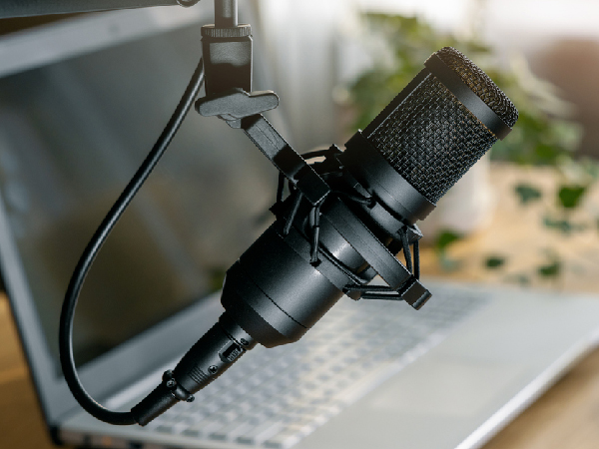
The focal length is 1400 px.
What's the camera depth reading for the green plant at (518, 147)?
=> 118.6cm
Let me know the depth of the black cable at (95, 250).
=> 65.7cm
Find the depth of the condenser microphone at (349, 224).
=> 64.9cm
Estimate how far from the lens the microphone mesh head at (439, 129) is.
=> 64.9cm
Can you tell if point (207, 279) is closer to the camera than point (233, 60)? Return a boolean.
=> false
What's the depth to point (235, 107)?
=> 61.9cm
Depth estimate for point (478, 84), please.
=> 64.4cm
